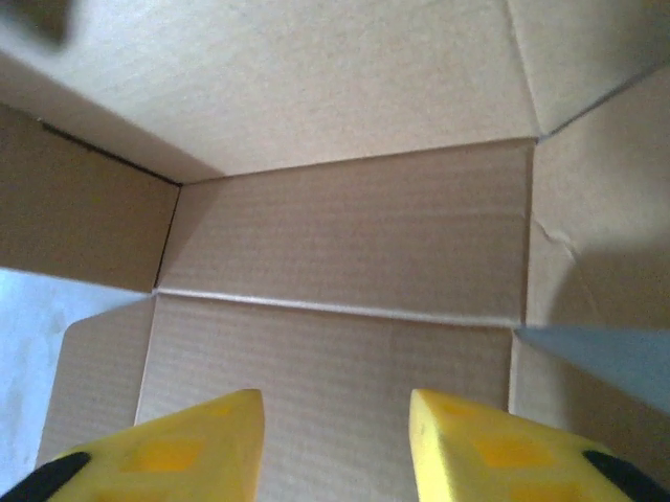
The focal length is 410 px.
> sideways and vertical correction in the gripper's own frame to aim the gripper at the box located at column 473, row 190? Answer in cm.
Right: 3.7 cm, up: 4.0 cm.
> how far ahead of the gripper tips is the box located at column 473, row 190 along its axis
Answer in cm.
Approx. 3.9 cm.
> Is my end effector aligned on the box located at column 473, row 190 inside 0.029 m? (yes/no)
No.
